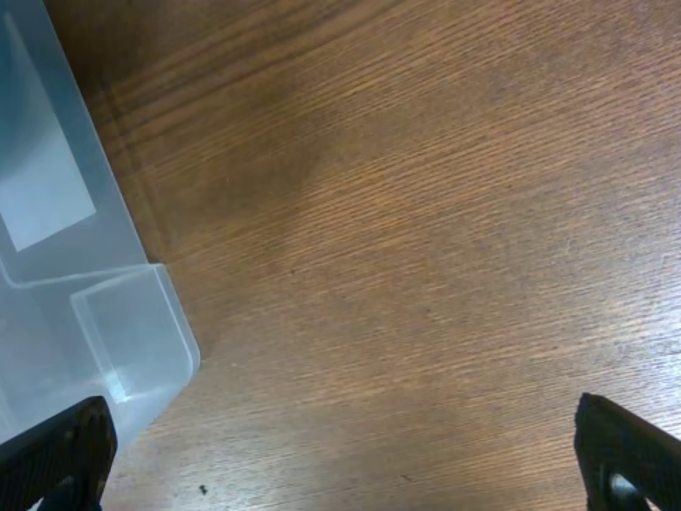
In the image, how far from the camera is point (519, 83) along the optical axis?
0.208 m

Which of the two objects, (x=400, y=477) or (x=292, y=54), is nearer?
(x=292, y=54)

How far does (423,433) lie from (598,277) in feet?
0.394

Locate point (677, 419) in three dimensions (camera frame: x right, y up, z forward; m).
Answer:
(0.159, -0.077, 0.217)

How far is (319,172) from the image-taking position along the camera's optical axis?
0.239 metres

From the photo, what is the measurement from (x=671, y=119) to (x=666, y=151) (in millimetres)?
13

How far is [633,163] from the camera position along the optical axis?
20.2 centimetres

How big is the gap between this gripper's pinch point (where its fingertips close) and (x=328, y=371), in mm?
167

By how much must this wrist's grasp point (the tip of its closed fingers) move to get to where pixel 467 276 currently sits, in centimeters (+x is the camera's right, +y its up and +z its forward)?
(6.4, 2.4, 13.4)

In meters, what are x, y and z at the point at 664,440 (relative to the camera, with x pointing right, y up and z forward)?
(0.052, -0.030, 0.073)

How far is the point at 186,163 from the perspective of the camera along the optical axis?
10.14 inches

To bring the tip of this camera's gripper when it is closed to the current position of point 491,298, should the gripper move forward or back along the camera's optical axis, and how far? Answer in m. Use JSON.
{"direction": "forward", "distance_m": 0.134}

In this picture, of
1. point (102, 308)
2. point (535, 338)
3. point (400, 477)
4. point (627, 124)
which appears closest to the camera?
point (627, 124)

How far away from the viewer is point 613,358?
219mm

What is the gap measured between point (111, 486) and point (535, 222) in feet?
1.063

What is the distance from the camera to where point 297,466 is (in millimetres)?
276

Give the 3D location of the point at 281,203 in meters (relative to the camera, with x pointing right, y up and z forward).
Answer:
(-0.032, 0.028, 0.247)

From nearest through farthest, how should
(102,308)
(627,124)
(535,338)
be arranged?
(627,124), (535,338), (102,308)

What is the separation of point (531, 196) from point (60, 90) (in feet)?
0.877

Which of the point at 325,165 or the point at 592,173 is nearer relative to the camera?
the point at 592,173

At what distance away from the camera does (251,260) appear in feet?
0.847

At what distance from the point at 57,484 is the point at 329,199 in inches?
7.14

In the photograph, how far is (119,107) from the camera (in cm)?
26.2

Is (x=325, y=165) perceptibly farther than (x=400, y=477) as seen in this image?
No

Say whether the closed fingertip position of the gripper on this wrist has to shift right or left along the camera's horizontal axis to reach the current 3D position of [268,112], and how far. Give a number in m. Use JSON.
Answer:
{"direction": "left", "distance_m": 0.036}

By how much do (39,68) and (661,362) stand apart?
0.367 metres

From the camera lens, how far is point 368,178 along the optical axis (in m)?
0.233
